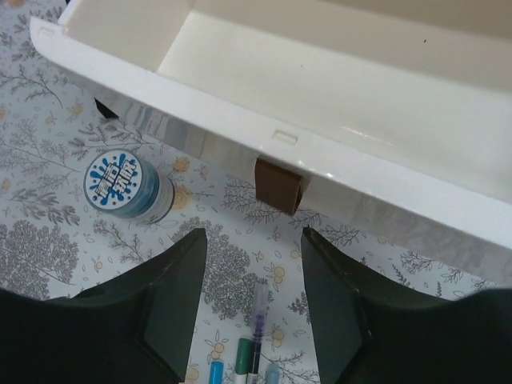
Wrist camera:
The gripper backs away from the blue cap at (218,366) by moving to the right.
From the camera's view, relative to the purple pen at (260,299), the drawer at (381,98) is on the right.
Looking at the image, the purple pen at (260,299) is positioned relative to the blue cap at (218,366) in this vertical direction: up.
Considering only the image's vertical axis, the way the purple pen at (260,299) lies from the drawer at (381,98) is down.
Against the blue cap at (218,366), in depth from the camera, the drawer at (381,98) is closer.
